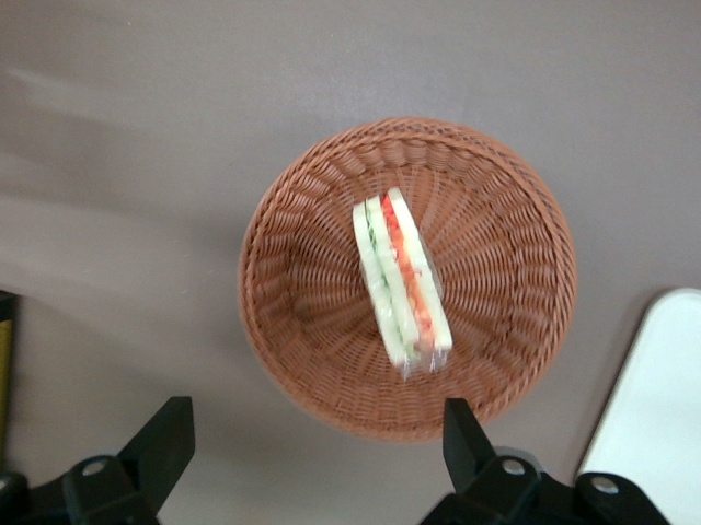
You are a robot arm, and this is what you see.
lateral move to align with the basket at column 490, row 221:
6 in to the right
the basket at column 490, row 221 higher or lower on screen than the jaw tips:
higher
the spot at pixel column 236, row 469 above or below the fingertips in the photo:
below
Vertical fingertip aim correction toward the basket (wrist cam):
up
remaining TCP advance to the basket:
10 in
